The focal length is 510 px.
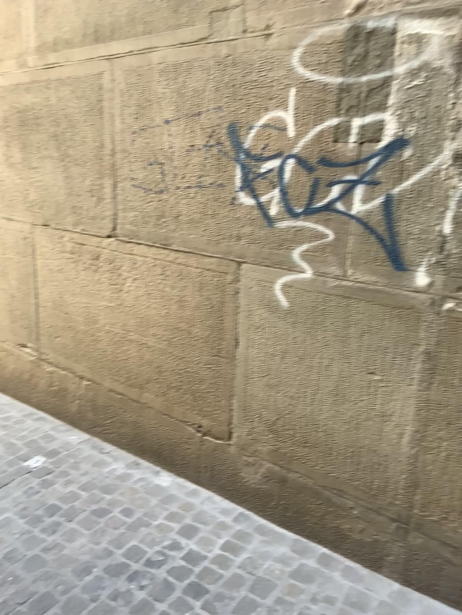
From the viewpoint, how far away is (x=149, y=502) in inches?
99.5

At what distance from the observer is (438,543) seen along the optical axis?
73.7 inches

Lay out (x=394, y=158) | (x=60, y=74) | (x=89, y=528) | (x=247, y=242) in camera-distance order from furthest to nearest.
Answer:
(x=60, y=74)
(x=89, y=528)
(x=247, y=242)
(x=394, y=158)

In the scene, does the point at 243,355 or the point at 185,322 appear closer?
the point at 243,355

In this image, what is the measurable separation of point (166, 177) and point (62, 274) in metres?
1.09

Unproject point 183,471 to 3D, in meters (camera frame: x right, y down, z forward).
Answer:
(-0.26, 0.87, 2.71)

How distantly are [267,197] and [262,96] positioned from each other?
0.39m

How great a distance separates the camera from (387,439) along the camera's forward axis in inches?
76.1

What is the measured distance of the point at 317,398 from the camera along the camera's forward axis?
6.90 feet

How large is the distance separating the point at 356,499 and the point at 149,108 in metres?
1.98

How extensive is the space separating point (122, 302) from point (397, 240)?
1.58 meters

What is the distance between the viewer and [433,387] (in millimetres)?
1783

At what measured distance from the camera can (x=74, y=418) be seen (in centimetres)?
332

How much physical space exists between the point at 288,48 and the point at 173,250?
103 cm

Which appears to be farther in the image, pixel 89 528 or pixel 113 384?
pixel 113 384

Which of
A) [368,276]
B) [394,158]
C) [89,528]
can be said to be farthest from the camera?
[89,528]

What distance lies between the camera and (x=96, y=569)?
6.91ft

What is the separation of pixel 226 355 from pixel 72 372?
4.36 feet

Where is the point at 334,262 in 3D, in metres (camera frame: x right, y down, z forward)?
(0.39, -0.17, 1.95)

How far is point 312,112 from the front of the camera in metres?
1.90

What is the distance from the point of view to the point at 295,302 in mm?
2092

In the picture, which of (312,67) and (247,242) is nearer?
(312,67)

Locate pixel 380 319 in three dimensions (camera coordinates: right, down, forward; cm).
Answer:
(54, 5, 187)
